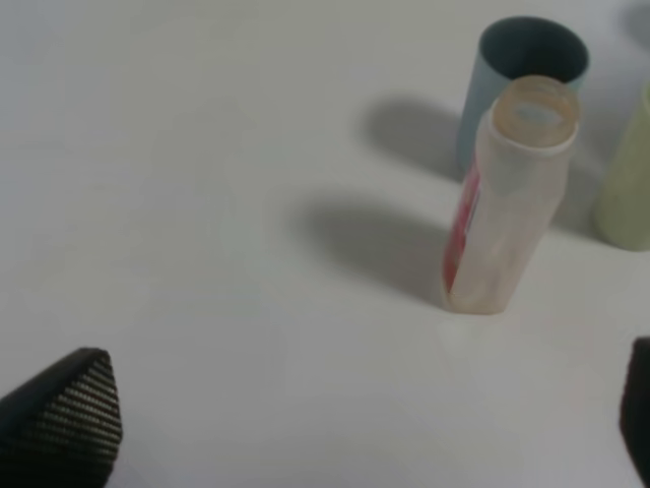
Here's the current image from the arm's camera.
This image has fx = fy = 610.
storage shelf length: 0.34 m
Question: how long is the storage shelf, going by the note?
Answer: The storage shelf is 0.34 m long.

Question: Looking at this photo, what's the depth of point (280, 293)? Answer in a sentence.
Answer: Point (280, 293) sits about 39.3 centimeters away.

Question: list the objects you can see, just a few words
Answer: bottle, blue cup, pale green object, black gripper fingers

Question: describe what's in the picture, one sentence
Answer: A pale translucent bottle stands on a white surface in front of a blue cup, with a pale green object at the right edge and black gripper fingers at the lower corners.

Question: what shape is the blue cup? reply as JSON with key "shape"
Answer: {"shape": "cylindrical"}

